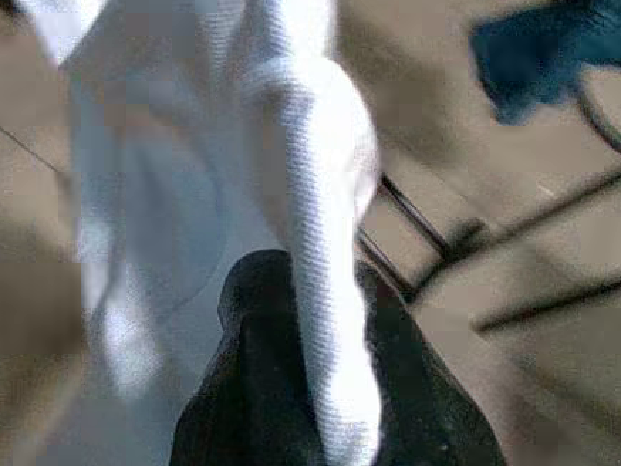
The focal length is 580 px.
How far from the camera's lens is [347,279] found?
6.1cm

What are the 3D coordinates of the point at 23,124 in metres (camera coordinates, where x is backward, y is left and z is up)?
(-0.887, 0.466, 0.177)

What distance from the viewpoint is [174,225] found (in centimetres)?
12.7

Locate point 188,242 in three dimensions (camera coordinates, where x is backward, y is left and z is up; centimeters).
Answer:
(-12.3, 2.7, -0.2)

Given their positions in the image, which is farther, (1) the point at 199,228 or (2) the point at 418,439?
(1) the point at 199,228

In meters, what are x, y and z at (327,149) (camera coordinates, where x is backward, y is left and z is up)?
(-0.063, -0.002, 0.009)

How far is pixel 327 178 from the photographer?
0.062 meters

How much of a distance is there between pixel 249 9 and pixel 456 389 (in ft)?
0.180

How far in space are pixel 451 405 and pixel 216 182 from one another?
0.219ft

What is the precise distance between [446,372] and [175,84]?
77mm

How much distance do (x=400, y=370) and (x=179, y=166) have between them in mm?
77

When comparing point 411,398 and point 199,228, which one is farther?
point 199,228

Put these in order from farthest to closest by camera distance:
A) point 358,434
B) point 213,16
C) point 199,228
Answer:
point 199,228 → point 213,16 → point 358,434

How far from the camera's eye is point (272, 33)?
7.0cm

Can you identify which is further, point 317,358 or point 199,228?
point 199,228

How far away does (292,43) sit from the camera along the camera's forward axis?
0.068m

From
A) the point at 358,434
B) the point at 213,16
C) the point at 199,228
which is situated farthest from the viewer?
the point at 199,228

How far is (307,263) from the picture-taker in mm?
61

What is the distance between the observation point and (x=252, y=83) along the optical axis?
7.0 centimetres

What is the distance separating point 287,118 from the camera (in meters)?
0.064

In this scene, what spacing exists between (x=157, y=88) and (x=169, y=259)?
0.124ft

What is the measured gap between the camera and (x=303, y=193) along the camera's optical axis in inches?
2.42

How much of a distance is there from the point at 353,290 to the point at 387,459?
17mm
